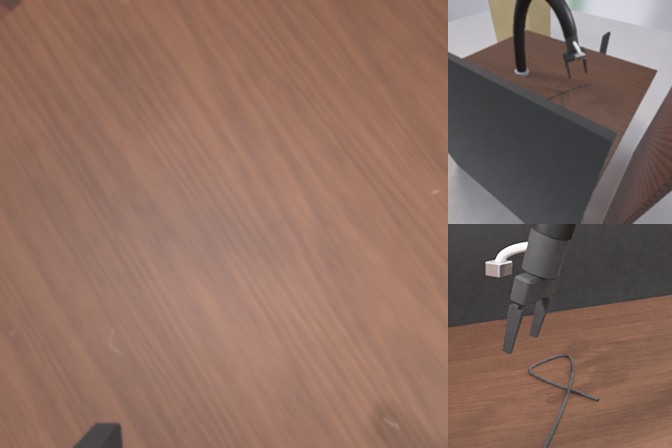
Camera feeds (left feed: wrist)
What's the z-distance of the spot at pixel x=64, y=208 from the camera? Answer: Around 31.2 cm.
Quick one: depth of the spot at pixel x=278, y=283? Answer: Maybe 25.8 cm.
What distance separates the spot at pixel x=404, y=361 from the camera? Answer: Close to 22.7 cm.
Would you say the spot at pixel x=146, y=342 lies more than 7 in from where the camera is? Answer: yes
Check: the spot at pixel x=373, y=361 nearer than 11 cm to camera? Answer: no
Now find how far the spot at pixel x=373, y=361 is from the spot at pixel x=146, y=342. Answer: approx 13.9 cm
